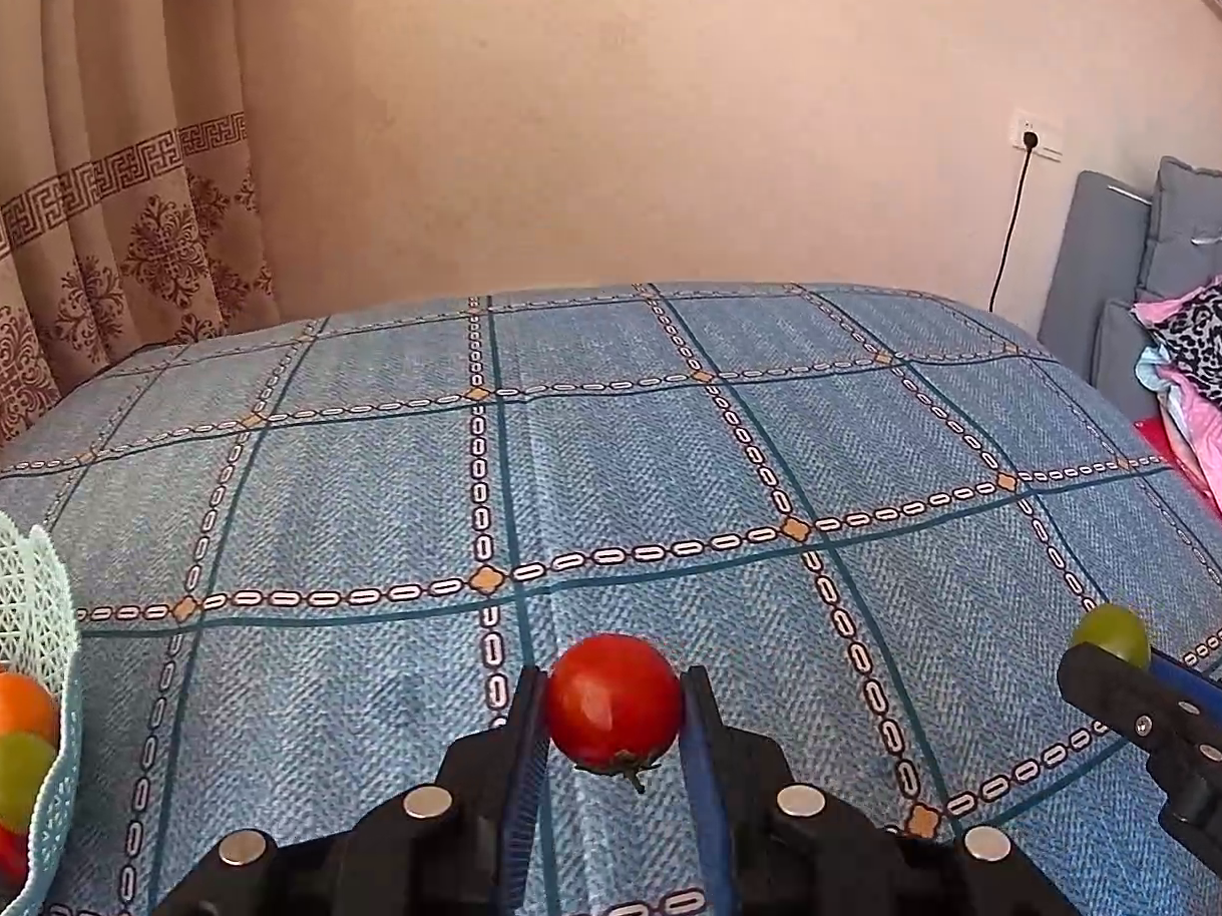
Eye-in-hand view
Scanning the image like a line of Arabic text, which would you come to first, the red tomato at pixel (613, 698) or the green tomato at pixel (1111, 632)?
the green tomato

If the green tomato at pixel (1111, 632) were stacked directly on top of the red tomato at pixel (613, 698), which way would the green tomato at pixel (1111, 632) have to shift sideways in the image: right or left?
left

